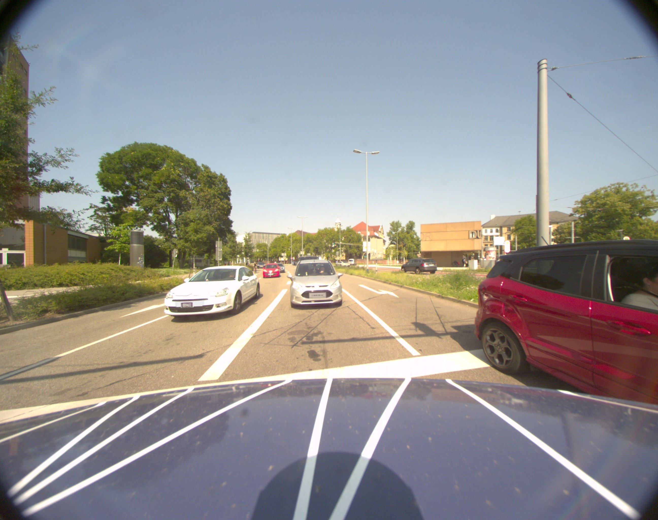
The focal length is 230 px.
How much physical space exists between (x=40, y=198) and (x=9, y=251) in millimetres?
20267

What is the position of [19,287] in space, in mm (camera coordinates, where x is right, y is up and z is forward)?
(-17561, -1392, 13043)

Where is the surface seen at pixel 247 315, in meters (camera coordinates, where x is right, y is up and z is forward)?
(-2.64, -1.68, 7.40)

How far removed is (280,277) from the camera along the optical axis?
2457cm

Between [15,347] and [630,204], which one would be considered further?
[630,204]

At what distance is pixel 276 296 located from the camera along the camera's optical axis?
11.0m

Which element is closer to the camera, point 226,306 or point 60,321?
point 226,306

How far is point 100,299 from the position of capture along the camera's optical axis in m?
8.63

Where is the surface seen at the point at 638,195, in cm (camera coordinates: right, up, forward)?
(7281, 1586, 5456)

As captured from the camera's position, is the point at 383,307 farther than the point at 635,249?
No

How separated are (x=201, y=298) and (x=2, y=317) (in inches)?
210

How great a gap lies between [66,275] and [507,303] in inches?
877

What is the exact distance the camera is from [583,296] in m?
2.41

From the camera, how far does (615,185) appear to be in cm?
6021

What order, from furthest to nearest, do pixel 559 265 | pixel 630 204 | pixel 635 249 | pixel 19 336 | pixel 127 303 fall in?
pixel 630 204 → pixel 635 249 → pixel 127 303 → pixel 19 336 → pixel 559 265

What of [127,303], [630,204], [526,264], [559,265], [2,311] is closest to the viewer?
[559,265]

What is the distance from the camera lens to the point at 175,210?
32.9m

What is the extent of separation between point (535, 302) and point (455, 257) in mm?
44399

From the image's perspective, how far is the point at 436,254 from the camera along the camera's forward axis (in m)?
42.6

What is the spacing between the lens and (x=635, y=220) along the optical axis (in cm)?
5387

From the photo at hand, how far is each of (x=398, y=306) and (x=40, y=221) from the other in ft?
35.4

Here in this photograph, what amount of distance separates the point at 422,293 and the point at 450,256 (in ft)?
121

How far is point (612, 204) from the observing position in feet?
182
